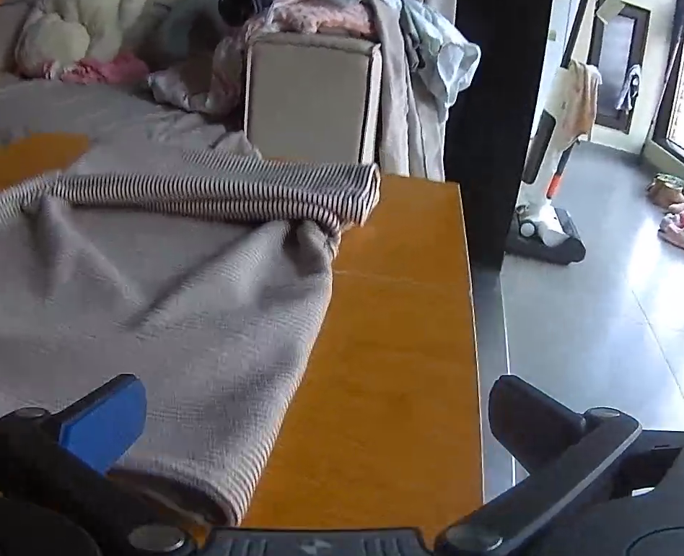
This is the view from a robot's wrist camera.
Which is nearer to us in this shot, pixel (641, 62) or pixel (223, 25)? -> pixel (223, 25)
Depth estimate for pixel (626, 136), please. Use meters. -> 3.56
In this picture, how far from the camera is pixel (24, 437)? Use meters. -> 0.07
